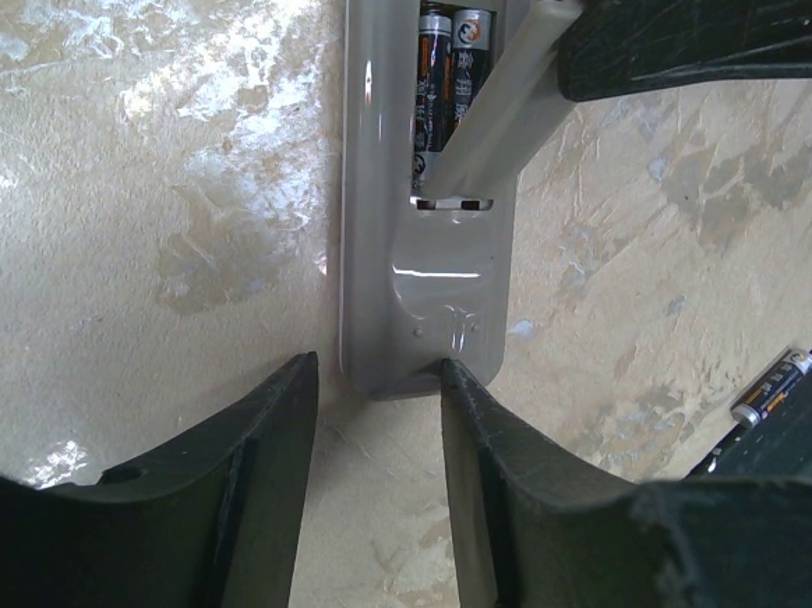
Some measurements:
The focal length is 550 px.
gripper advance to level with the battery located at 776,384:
4 cm.
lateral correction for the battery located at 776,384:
Right.
